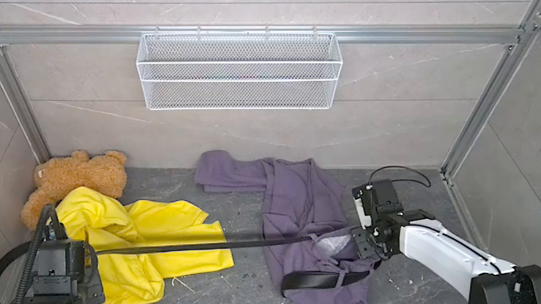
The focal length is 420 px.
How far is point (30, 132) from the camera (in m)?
1.12
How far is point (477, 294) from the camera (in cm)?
50.5
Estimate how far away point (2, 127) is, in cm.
101.8
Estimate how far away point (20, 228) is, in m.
1.11
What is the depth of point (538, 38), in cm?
92.4
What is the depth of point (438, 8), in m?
0.90
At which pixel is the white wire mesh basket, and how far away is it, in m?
(186, 79), 0.951 m
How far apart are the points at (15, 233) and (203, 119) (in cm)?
57.8
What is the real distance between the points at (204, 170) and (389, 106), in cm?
53.1
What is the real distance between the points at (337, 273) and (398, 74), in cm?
53.2
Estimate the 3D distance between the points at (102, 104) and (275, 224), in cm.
55.0
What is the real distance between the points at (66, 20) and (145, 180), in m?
0.46
